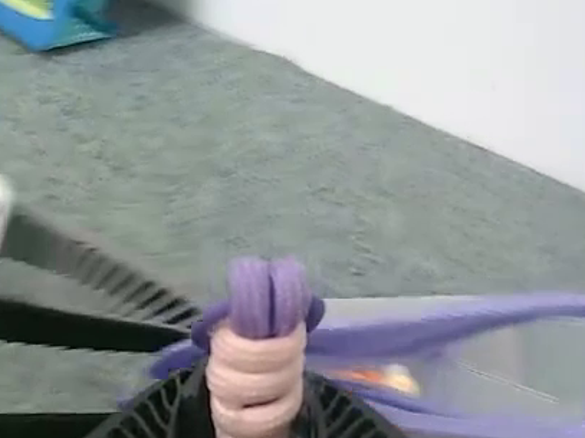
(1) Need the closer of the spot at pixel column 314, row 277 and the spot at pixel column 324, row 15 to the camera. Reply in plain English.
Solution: Should be the spot at pixel column 314, row 277.
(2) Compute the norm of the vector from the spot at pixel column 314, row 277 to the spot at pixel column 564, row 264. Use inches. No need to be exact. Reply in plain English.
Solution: Estimated: 7 in.
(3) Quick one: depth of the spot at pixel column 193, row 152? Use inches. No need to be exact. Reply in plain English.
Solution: 18 in, roughly.
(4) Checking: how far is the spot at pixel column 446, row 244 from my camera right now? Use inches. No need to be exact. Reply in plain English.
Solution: I'd estimate 16 in.
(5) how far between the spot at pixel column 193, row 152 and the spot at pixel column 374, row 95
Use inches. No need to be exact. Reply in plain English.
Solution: Best guess: 7 in.
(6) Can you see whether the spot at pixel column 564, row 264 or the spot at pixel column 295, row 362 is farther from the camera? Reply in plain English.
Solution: The spot at pixel column 564, row 264 sits farther back.
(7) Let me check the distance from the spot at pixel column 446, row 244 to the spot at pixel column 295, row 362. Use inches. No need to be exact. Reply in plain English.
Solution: My estimate is 13 in.
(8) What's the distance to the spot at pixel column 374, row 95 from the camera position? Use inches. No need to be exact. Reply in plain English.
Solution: The depth is 22 in.
